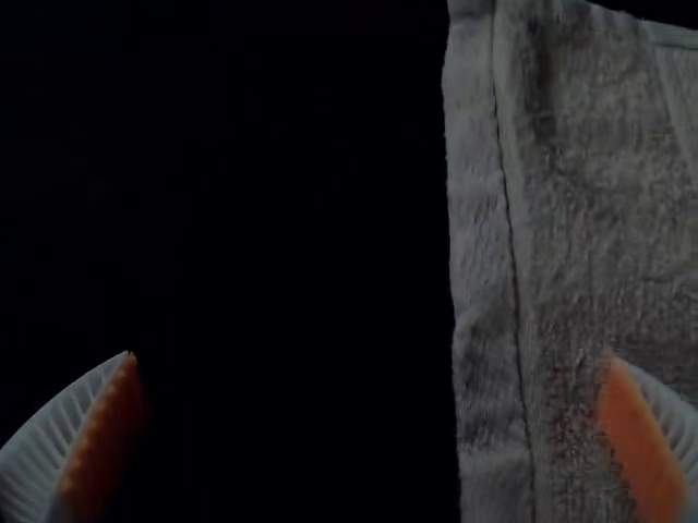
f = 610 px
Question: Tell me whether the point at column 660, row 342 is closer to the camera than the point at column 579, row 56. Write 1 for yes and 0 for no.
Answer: 1

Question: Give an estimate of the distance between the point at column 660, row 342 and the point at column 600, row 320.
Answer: 1.6 centimetres

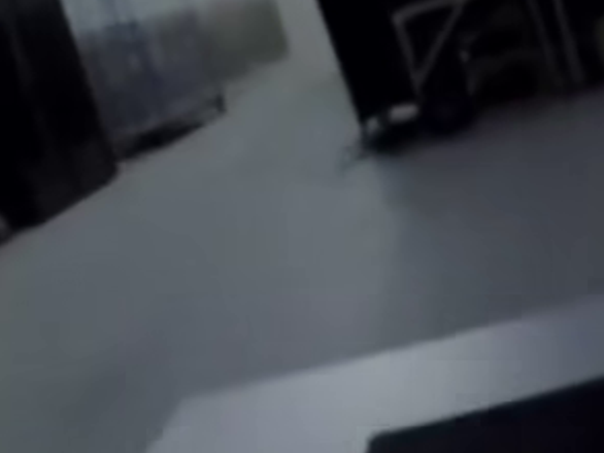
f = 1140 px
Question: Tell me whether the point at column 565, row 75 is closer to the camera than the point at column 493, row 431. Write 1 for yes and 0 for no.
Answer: 0

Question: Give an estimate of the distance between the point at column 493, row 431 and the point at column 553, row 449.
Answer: 8.0 centimetres

